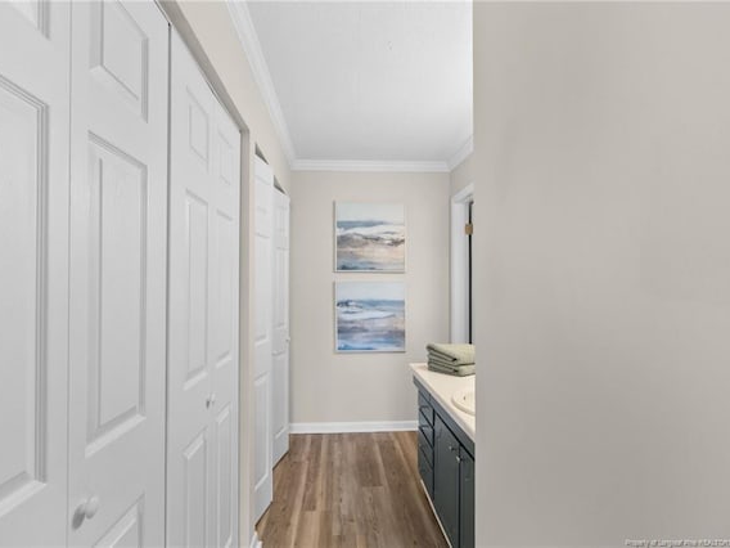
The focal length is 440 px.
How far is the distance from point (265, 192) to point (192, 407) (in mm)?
1496

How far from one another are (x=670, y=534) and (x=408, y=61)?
7.47ft

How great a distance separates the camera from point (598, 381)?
0.60 metres

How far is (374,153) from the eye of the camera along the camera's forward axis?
3.91 m

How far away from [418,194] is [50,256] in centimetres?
372

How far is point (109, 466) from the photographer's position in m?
0.90

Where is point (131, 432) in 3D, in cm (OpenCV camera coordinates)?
(-54, 37, 100)

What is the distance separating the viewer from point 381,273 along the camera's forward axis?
414 cm

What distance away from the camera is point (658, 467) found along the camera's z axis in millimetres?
491

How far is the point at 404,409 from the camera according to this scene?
4169 millimetres

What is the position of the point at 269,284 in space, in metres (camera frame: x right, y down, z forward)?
(-0.60, 0.07, 2.75)

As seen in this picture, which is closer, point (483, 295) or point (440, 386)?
point (483, 295)

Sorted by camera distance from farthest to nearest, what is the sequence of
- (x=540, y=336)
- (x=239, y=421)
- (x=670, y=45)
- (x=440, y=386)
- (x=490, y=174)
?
(x=440, y=386), (x=239, y=421), (x=490, y=174), (x=540, y=336), (x=670, y=45)

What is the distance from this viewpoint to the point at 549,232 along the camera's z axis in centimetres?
74

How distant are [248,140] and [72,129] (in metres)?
1.42

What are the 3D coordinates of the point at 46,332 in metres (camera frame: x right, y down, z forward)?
(-0.51, 0.09, 0.69)

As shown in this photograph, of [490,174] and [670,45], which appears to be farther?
[490,174]

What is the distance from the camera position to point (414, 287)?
4.18 m

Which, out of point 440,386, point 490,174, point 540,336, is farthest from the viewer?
point 440,386

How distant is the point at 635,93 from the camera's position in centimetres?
52

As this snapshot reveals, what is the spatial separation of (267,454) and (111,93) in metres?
2.37

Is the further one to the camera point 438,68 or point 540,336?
point 438,68

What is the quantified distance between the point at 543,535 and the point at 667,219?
0.56 metres
